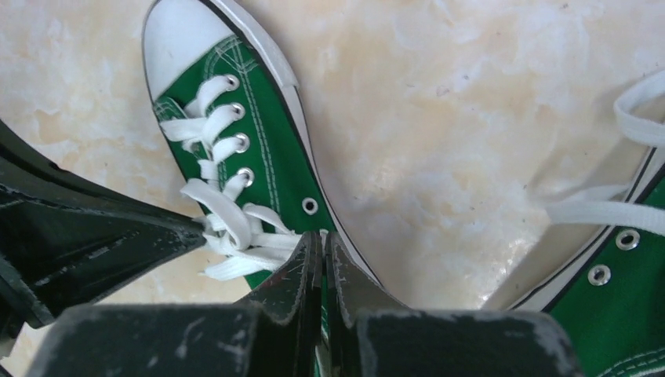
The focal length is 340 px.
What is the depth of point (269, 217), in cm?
16.0
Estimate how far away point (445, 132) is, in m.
0.189
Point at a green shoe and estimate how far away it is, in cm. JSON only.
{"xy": [223, 84], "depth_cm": 17.1}
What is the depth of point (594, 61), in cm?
16.5
